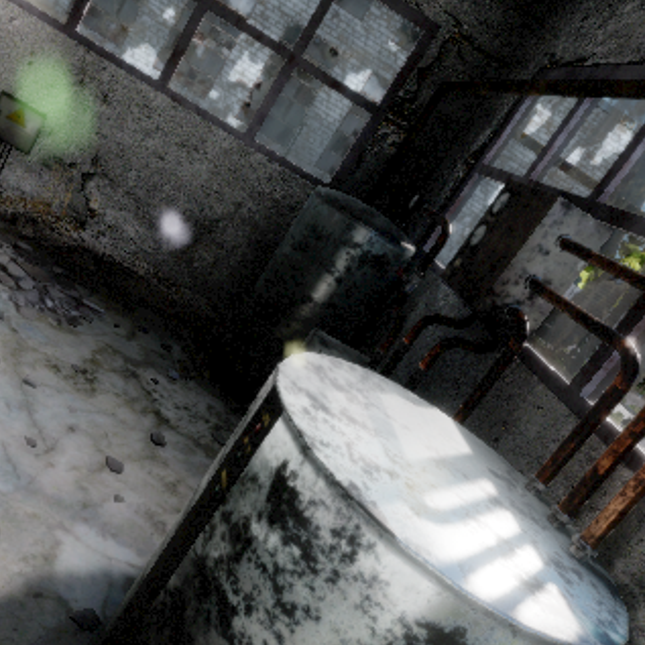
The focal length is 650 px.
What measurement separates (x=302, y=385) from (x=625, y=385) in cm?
181

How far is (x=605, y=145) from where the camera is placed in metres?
33.4

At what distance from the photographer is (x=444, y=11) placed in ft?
27.1

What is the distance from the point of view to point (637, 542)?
3505 millimetres

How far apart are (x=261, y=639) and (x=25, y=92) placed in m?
7.62

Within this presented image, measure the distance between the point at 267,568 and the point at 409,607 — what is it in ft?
1.97

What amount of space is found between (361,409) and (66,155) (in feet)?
21.5

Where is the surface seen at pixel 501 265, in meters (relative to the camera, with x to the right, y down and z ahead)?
(1.33, -0.45, 5.19)

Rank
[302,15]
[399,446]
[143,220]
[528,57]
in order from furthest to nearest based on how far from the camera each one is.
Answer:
[302,15] > [143,220] > [528,57] > [399,446]

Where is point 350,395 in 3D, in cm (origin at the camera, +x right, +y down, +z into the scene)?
(13, 39, 361)

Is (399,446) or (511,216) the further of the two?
(511,216)

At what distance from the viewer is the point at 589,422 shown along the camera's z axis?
3.87m

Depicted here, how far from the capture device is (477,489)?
3494 mm

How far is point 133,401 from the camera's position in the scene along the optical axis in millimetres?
6527

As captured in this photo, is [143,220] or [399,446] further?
[143,220]

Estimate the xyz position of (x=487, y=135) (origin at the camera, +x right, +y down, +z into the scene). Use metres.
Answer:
(1.91, -2.25, 7.99)

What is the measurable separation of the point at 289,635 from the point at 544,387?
9.02 ft

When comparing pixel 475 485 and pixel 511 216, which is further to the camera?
pixel 511 216

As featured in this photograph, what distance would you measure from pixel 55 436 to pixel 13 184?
454cm

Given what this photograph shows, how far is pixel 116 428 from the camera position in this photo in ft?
19.5

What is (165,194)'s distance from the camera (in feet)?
28.2

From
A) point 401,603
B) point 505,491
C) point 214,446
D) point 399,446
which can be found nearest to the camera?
point 401,603

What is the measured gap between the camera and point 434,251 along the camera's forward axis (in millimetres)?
6550
